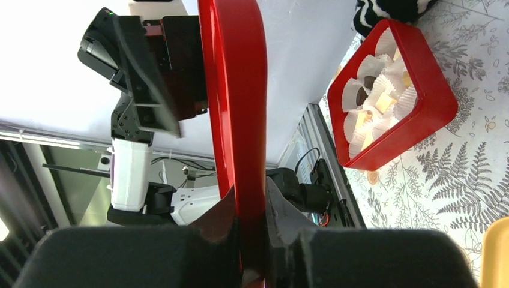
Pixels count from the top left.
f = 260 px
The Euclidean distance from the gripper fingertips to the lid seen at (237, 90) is 0.09 m.
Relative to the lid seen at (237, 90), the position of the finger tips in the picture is lower.
